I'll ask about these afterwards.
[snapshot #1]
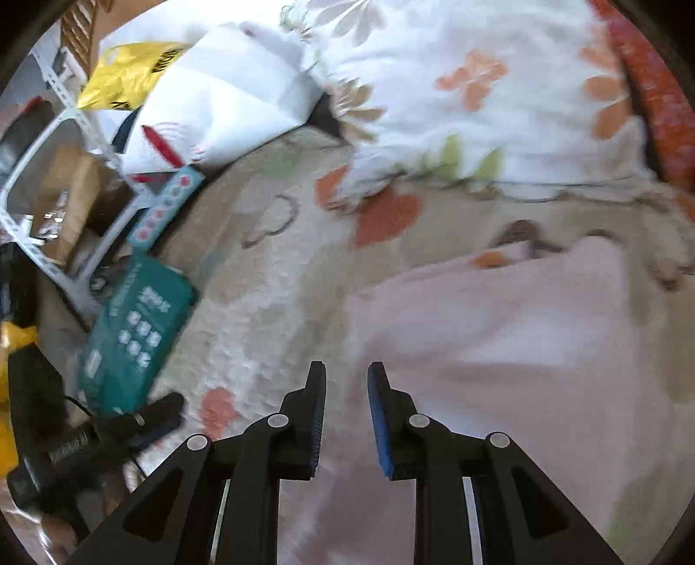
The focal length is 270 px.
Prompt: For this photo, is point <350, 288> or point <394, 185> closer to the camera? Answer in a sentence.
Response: Point <350, 288> sits closer.

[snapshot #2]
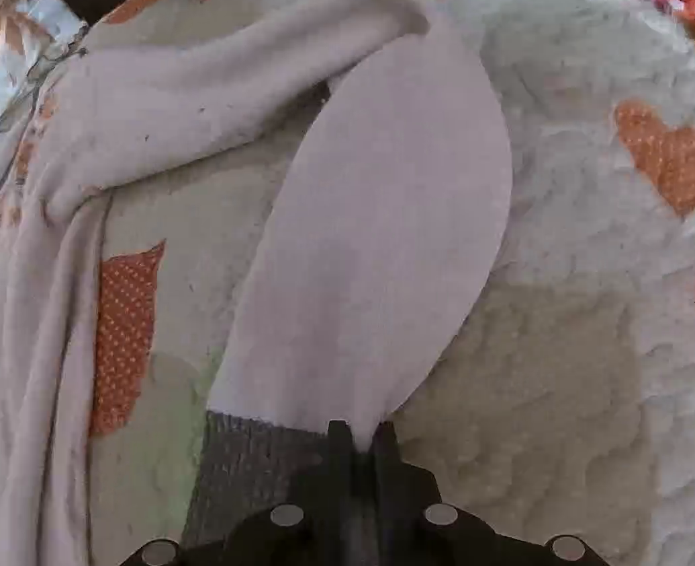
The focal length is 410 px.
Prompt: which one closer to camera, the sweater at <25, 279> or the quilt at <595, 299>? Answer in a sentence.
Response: The closer one is the quilt.

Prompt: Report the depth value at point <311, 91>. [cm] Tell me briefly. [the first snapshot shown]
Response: 43.8 centimeters, roughly.

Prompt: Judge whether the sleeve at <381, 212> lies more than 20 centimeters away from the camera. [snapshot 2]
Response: no

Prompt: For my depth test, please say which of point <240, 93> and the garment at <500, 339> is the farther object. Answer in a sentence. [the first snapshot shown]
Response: Point <240, 93> is further away.

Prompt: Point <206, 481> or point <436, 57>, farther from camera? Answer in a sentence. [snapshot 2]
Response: My answer is point <436, 57>.

